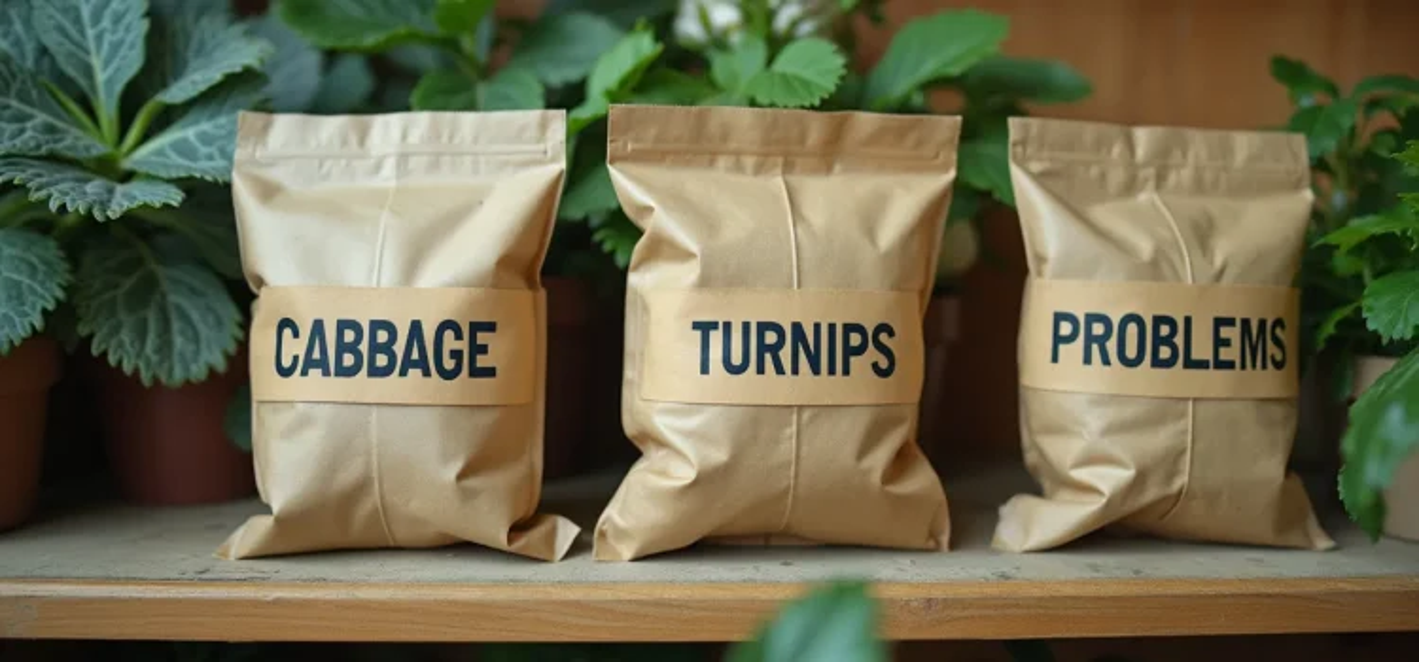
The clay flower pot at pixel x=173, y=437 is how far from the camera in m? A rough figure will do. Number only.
0.70
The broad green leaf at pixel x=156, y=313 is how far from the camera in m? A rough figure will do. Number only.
0.66
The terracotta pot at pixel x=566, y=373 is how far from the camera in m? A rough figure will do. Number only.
0.75
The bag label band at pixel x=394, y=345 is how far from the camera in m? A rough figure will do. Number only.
0.62
